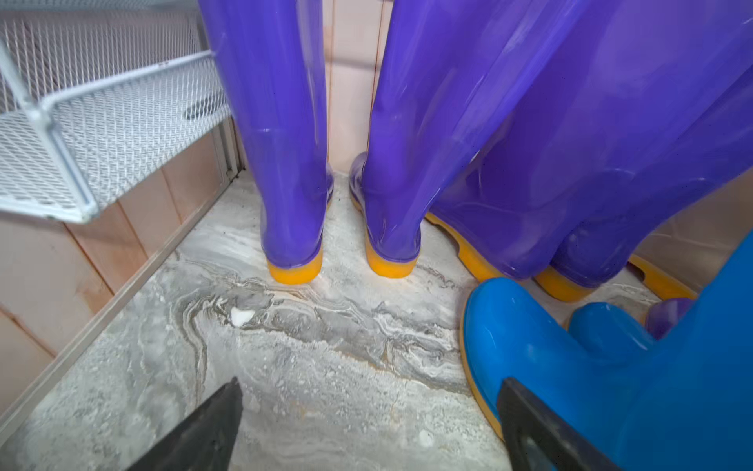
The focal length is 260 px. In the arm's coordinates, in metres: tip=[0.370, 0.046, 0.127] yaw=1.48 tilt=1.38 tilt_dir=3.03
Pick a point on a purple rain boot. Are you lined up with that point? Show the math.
Purple rain boot: pixel (265, 36)
Spot straight below the gripper: below the image
Error right in the image ≈ -0.062 m
Error up in the image ≈ 0.119 m
Image right, in the arm's axes = (cos(yaw), sin(yaw)) = (cos(1.48), sin(1.48)) = (0.091, 0.996)
Image up, in the arm's axes = (-sin(yaw), cos(yaw)) = (-0.996, 0.091)
Move = error right · image right + error up · image up = -0.062 · (0.091, 0.996) + 0.119 · (-0.996, 0.091) = (-0.124, -0.051) m
New position = tip + move = (0.370, 0.046) + (-0.124, -0.051) = (0.246, -0.005) m
Length of the move = √((-0.124)² + (-0.051)²) = 0.134 m
Lined up (within 0.02 m)? 0.134 ≥ 0.02, so no
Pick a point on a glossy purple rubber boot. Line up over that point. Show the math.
Glossy purple rubber boot: pixel (647, 61)
Spot straight below the gripper: below the image
Error right in the image ≈ 0.166 m
Error up in the image ≈ 0.153 m
Image right, in the arm's axes = (cos(yaw), sin(yaw)) = (cos(1.48), sin(1.48)) = (0.091, 0.996)
Image up, in the arm's axes = (-sin(yaw), cos(yaw)) = (-0.996, 0.091)
Move = error right · image right + error up · image up = 0.166 · (0.091, 0.996) + 0.153 · (-0.996, 0.091) = (-0.137, 0.179) m
New position = tip + move = (0.370, 0.046) + (-0.137, 0.179) = (0.233, 0.225) m
Length of the move = √((-0.137)² + 0.179²) = 0.225 m
Lined up already (within 0.02 m)? 0.225 ≥ 0.02, so no
